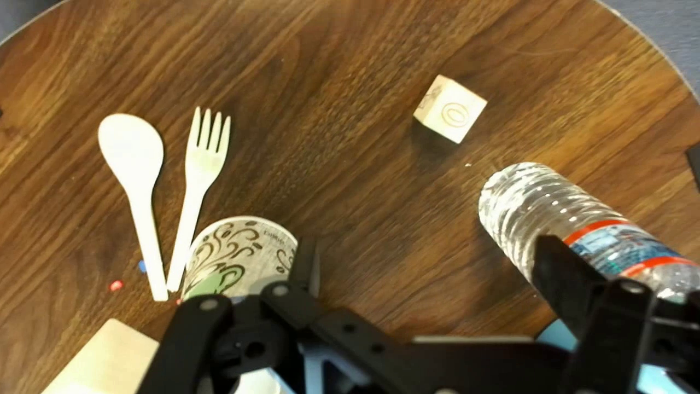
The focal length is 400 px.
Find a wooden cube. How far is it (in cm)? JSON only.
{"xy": [450, 109], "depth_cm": 24.3}
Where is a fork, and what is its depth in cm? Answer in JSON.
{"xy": [204, 158], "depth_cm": 26.9}
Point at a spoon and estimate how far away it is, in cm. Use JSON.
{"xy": [132, 148], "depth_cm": 25.7}
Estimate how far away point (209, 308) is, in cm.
10.7
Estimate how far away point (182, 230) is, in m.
0.289
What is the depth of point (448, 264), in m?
0.334
